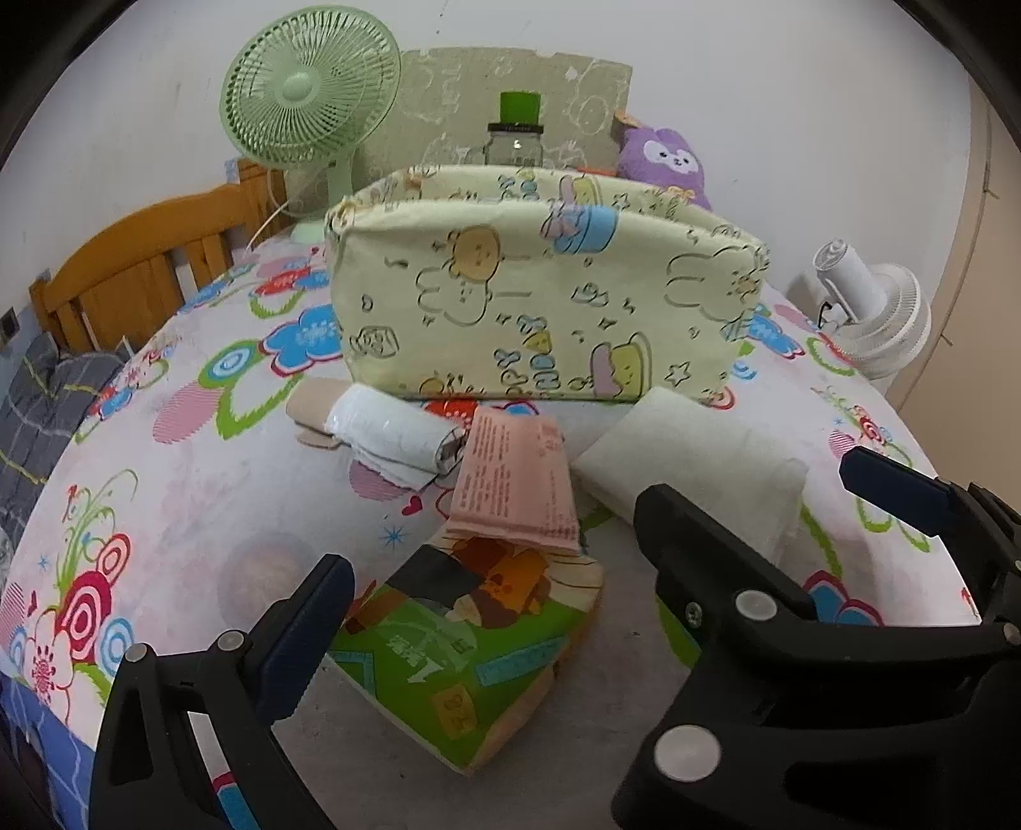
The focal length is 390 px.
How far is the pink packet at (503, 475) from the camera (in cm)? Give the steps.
Physical span ≈ 3.7 cm
Edges: (460, 469), (570, 486)
Span in pixels = √((570 - 460)² + (486 - 469)²) = 111 px
Depth = focal length · physical span / span in pixels = 390 · 3.7 / 111 = 13.0 cm
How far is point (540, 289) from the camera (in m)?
0.151
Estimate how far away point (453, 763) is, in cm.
7.0
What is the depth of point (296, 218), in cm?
51.8
